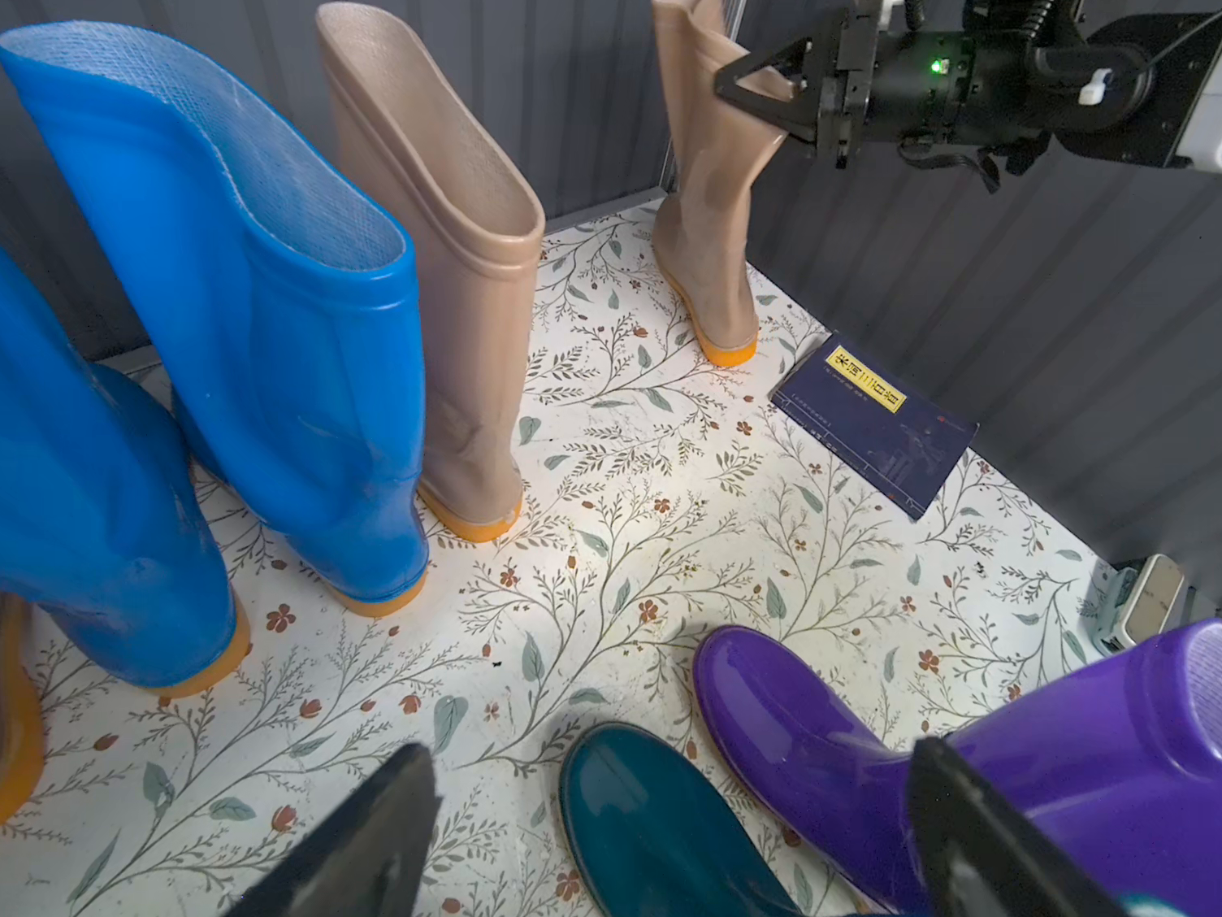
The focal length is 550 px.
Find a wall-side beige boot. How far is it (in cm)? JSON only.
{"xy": [421, 157], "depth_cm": 21.3}
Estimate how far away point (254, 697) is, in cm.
32.3
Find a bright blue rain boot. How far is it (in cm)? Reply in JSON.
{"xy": [264, 265], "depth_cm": 17.0}
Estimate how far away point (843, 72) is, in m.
0.324
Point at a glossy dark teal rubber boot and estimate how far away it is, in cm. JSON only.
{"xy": [681, 881], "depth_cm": 27.1}
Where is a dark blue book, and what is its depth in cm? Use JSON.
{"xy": [881, 428], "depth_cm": 57.2}
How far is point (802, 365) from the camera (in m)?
0.602
